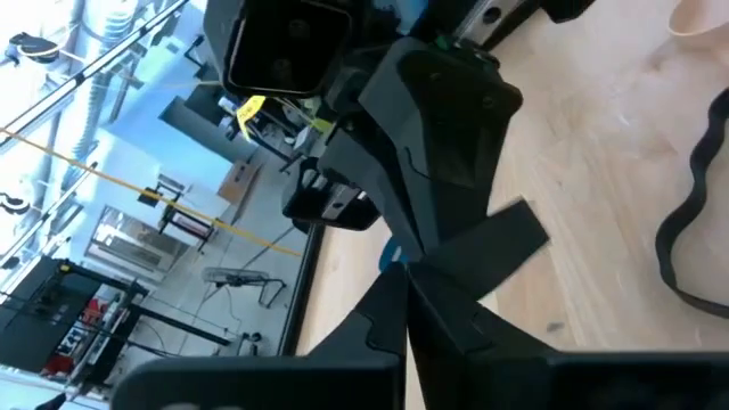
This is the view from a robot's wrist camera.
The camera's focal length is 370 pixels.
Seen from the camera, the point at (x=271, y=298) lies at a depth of 3.018 meters.
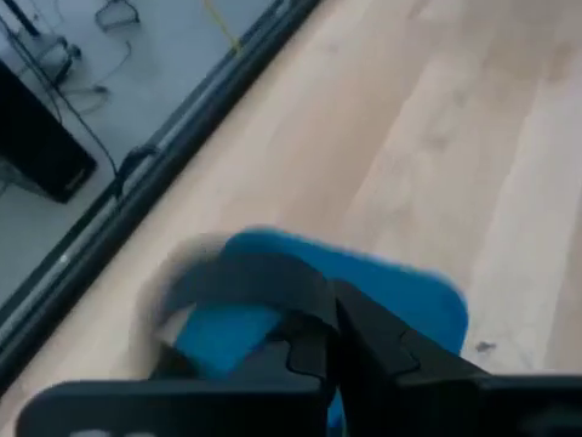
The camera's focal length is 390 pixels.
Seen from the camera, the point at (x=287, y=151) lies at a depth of 0.338 meters.
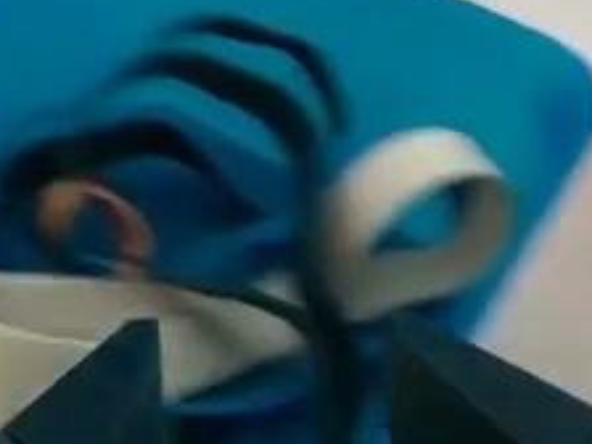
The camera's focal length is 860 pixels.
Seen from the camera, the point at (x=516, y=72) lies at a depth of 0.184 meters.
